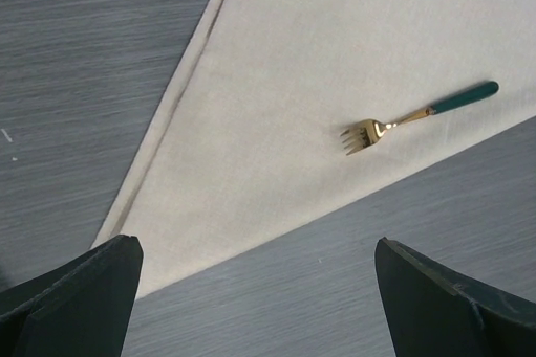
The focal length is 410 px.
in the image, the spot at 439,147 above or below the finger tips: above
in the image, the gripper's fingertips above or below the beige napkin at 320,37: below
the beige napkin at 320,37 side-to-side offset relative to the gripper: right: 53 millimeters
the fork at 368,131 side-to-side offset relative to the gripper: right: 100 millimeters
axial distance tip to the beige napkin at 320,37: 255 millimeters
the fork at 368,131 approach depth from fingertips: 207 millimeters
